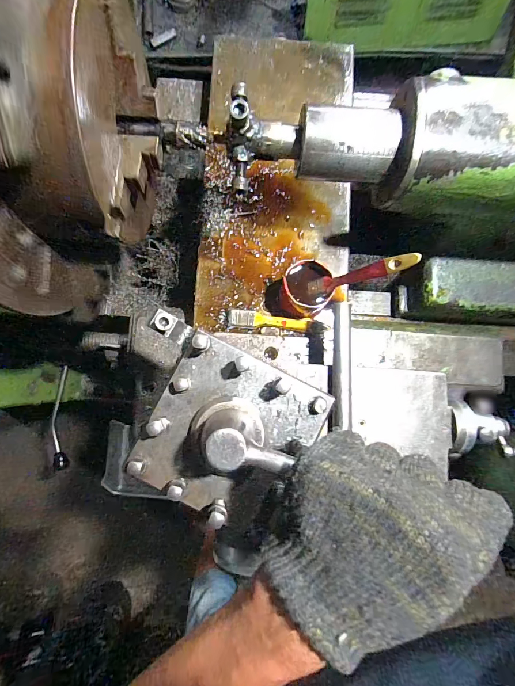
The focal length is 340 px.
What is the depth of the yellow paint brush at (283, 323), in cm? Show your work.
Edge pixels: (226, 320), (329, 327)
Real size across the line of sight ≈ 13.9 cm
Size in pixels = √((329 − 226)² + (327 − 320)²) = 103 px
Distance = focal length × real size ÷ size in pixels = 340 × 13.9 ÷ 103 = 45.9 cm
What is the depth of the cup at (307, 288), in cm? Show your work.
Edge pixels: (307, 259), (307, 317)
Real size across the line of sight ≈ 7.5 cm
Size in pixels = 317 − 259 = 58 px
Distance = focal length × real size ÷ size in pixels = 340 × 7.5 ÷ 58 = 44.0 cm
